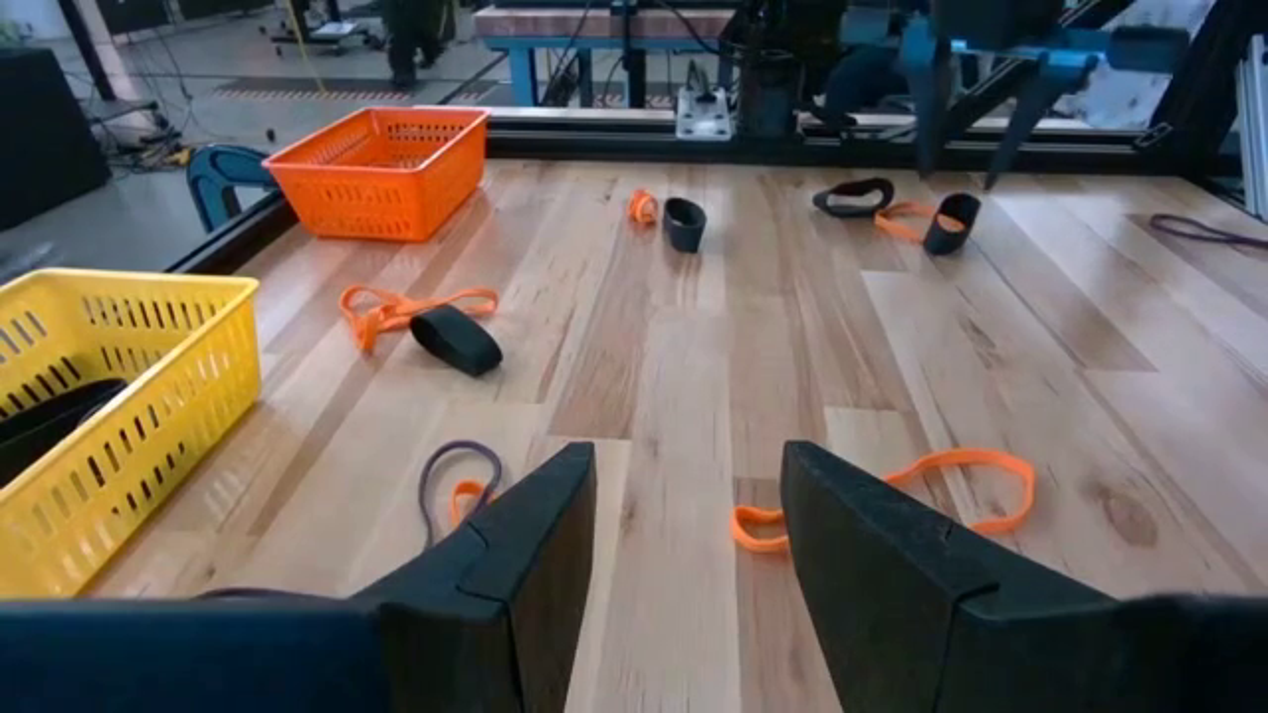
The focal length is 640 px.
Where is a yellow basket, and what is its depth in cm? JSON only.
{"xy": [155, 329], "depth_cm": 30.1}
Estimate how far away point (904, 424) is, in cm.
29.3
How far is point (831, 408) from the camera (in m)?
0.303
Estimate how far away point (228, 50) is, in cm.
499.7
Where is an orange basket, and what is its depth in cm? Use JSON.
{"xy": [377, 179], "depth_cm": 42.3}
